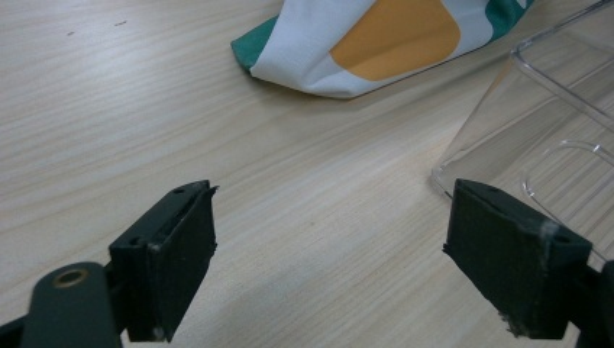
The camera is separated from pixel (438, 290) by 14 centimeters.
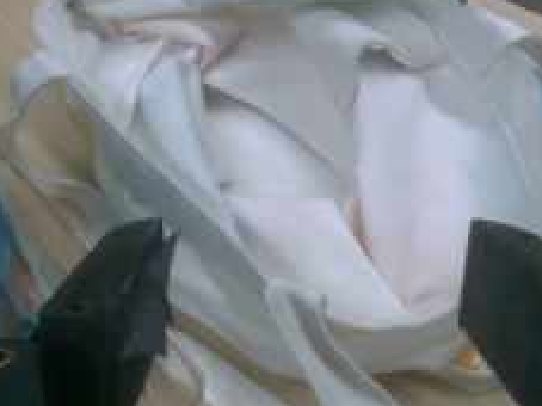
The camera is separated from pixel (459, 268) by 25 centimeters.
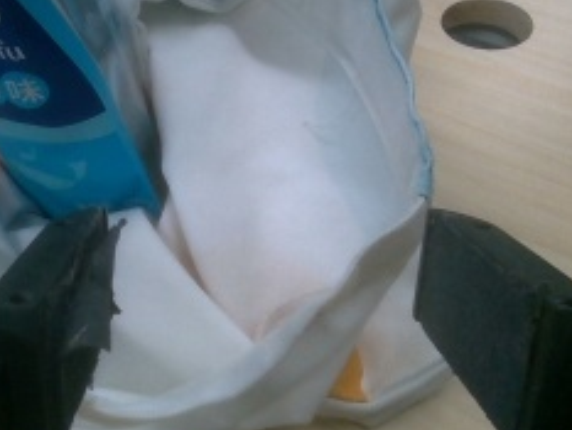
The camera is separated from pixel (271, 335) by 15 centimeters.
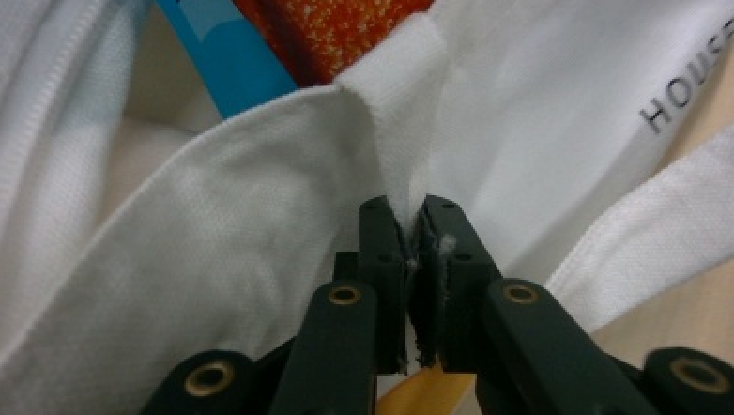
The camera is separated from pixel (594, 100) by 12 centimeters.
